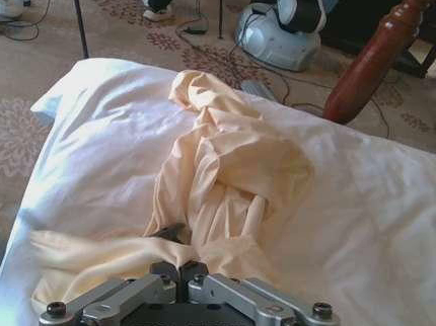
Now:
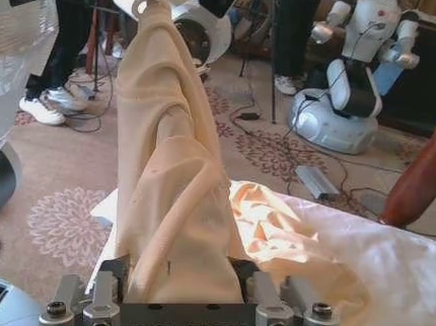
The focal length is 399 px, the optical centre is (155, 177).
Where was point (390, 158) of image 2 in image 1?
[330, 76]
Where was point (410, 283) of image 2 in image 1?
[345, 169]
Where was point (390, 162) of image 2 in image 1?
[330, 80]
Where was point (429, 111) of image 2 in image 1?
[368, 31]
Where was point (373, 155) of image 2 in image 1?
[314, 73]
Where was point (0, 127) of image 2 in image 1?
out of view
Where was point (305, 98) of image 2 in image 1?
[252, 12]
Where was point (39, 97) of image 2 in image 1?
out of view
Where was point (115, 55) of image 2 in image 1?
out of view
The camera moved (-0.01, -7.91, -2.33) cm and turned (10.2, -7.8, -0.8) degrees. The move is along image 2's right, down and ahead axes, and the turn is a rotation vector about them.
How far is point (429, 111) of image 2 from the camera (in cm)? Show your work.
Same point in image 1: (368, 31)
Lens distortion: small
Without the rotation = (368, 31) rotated by (-10.2, 7.8, 0.8) degrees = (432, 102)
Disparity in y = 102 - 111 = -9 px, too small to triangulate
Depth ≈ 310.3 cm
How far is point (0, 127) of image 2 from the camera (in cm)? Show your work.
Same point in image 1: out of view, so can't triangulate
Depth ≈ 46.2 cm
